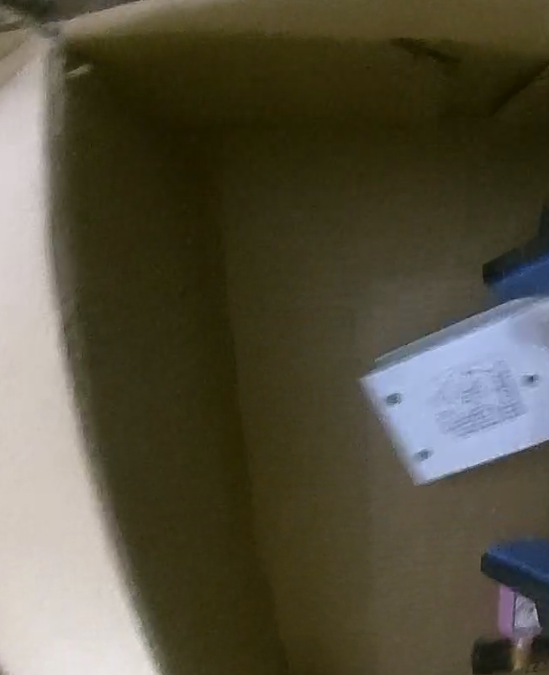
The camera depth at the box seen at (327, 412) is 190 mm.
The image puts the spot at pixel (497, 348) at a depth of 146 mm.
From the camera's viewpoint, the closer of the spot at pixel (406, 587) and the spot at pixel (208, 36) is the spot at pixel (208, 36).
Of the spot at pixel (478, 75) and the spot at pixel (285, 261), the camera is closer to the spot at pixel (478, 75).
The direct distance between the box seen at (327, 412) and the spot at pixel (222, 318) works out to 52 mm.
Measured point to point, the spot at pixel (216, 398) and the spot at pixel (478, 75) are 124 mm apart.
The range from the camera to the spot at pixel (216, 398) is 166 mm.
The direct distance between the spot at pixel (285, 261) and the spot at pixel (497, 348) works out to 78 mm.
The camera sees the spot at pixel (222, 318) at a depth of 180 mm.
